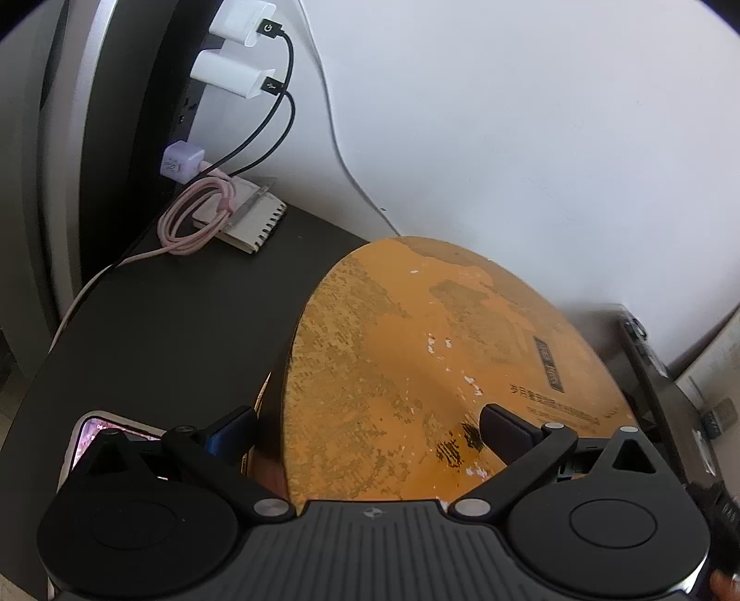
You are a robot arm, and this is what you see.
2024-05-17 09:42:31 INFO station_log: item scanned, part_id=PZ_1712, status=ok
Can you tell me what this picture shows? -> A black two-fingered gripper is positioned around a worn orange object on a dark surface, with cables and white plug adapters near a white wall.
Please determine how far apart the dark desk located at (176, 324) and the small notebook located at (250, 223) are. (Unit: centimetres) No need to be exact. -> roughly 15 centimetres
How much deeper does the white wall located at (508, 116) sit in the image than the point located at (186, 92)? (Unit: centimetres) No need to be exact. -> roughly 11 centimetres
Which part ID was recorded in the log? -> The recorded part ID is PZ_1712.
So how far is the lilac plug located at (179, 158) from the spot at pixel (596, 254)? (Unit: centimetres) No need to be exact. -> roughly 57 centimetres
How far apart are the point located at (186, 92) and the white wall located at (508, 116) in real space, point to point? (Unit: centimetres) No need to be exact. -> roughly 34 centimetres
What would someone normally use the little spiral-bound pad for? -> Writing notes
